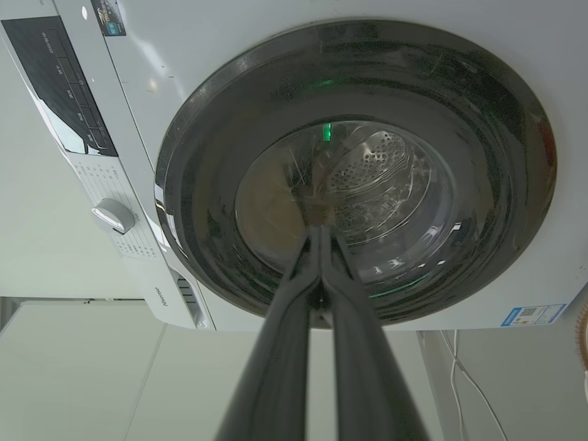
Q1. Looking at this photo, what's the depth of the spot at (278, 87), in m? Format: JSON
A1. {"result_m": 0.288}

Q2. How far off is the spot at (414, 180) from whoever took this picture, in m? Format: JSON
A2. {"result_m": 0.398}

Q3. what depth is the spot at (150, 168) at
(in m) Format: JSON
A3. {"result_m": 0.411}

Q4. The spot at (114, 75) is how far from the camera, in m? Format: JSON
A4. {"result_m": 0.346}

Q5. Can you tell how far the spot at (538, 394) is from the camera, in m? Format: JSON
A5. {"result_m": 0.667}

